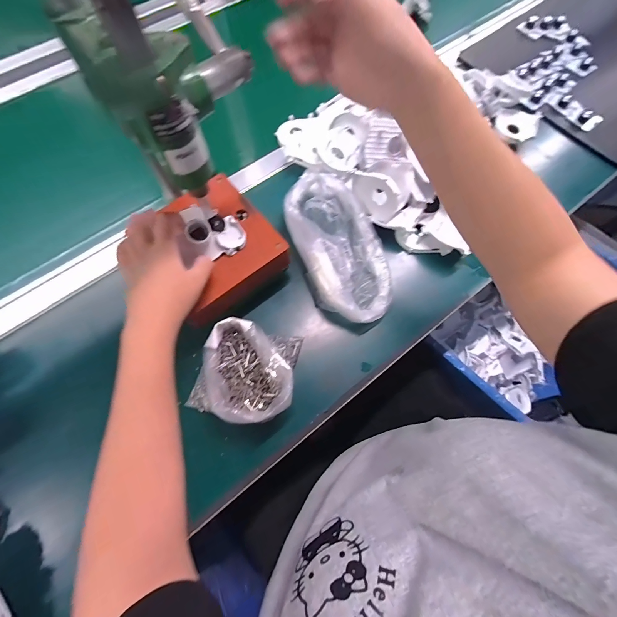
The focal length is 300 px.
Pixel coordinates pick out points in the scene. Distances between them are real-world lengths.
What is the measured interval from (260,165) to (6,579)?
0.60 m

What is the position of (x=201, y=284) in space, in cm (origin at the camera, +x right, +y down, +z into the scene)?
(-11.4, -2.6, 32.4)

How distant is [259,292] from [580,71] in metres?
0.74

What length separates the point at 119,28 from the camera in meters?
0.18

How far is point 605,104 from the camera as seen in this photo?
2.366ft

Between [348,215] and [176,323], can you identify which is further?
[348,215]

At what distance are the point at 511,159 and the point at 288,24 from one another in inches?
8.65

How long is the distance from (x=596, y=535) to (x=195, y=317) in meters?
0.40

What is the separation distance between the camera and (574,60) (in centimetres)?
57.7

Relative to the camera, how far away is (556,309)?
278 mm

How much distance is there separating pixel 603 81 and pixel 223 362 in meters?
1.05

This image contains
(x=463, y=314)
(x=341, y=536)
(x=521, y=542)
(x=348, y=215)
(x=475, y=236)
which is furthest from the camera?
(x=463, y=314)

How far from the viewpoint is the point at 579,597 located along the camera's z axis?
0.15m

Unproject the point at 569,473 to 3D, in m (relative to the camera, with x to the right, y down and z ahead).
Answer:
(0.164, 0.104, 0.192)

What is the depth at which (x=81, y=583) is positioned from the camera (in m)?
0.21

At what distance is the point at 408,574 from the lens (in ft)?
0.68

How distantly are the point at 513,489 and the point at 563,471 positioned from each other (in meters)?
0.03

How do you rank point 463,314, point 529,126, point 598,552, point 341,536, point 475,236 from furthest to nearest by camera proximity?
1. point 463,314
2. point 529,126
3. point 475,236
4. point 341,536
5. point 598,552

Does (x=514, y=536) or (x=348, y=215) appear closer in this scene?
(x=514, y=536)

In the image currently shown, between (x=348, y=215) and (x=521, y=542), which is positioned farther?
(x=348, y=215)

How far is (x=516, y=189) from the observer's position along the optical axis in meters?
0.27

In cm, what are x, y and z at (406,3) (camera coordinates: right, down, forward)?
(19.8, -61.4, 61.3)

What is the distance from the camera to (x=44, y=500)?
14.15 inches
